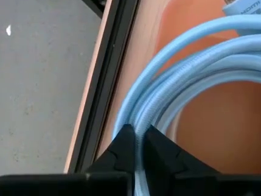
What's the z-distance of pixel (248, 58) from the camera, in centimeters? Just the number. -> 9.9
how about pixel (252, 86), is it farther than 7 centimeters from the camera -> Yes
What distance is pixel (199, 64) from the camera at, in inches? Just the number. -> 3.7
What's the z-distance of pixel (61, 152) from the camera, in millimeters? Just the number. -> 1085
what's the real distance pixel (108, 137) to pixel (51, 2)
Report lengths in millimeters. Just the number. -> 1052
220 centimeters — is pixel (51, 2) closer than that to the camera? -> Yes
